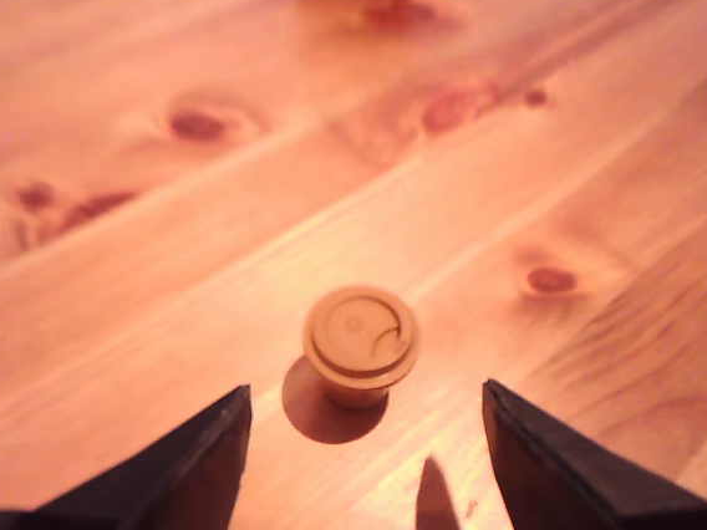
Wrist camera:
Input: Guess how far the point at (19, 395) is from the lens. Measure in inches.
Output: Around 6.3 inches.
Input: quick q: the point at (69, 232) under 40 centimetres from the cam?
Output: Yes
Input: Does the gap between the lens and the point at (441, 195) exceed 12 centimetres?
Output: Yes
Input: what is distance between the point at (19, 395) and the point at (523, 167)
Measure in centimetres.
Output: It comes to 19.4 centimetres.
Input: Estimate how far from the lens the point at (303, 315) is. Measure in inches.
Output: Its depth is about 7.2 inches.
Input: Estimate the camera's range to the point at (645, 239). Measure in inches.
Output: Roughly 8.3 inches.
